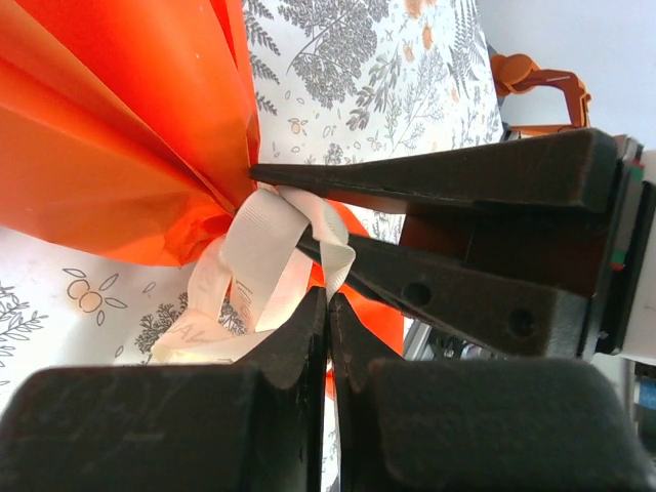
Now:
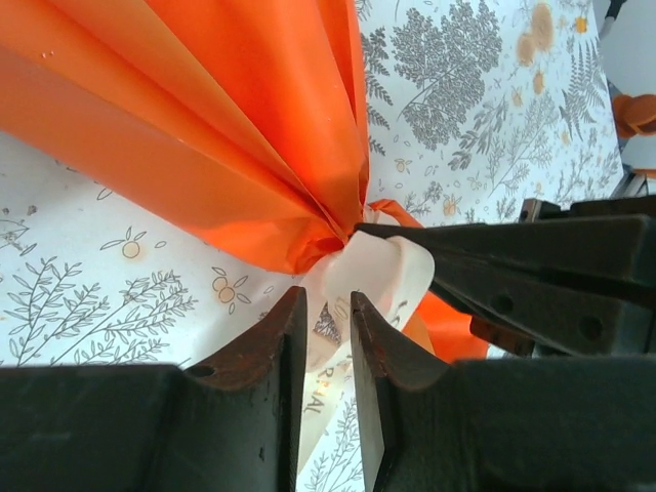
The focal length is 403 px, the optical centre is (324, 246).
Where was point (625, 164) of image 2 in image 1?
[503, 122]
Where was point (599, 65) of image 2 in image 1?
[478, 22]
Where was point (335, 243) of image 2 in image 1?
[226, 221]
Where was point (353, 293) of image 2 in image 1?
moved
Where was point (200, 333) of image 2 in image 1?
[57, 358]
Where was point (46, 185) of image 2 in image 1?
out of view
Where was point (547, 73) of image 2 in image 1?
[435, 27]
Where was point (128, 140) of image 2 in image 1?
out of view
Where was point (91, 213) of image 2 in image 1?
out of view
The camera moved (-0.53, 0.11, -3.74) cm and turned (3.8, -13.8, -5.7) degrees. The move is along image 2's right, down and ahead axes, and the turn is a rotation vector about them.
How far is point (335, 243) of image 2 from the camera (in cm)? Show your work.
Same point in image 1: (226, 221)
Lens distortion: small
Without the rotation = (226, 221) rotated by (-3.8, 13.8, 5.7) degrees = (326, 244)
Shift in x = 326 - 335 = -9 px, too small to triangulate
Depth by eye ~ 21.9 cm
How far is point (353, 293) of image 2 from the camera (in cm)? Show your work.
Same point in image 1: it moved, so can't triangulate
Depth by eye ~ 13.8 cm
